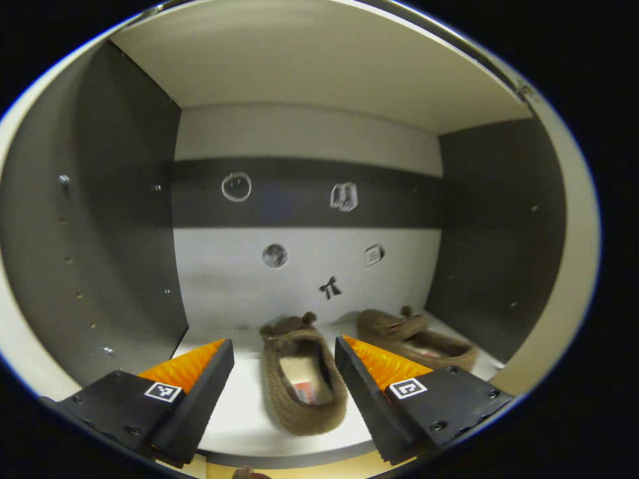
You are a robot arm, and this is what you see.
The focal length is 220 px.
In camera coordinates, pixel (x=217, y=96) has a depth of twenty-three centimetres.
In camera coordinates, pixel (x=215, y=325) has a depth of thirty-two centimetres.
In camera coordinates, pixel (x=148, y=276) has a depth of twenty centimetres.
